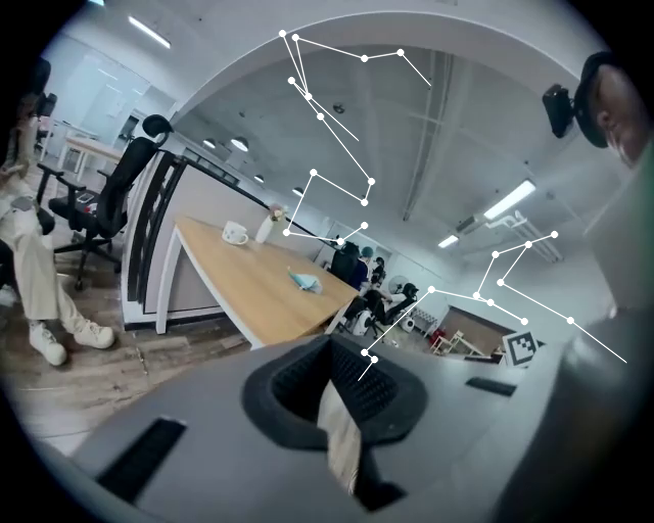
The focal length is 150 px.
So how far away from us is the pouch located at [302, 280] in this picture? 0.65 m
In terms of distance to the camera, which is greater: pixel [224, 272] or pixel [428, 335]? pixel [428, 335]
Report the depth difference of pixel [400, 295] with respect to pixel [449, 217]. -1.04 m
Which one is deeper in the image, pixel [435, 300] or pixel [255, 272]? pixel [435, 300]
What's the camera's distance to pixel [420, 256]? 4.78 m
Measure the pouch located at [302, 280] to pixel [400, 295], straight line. 2.28 m
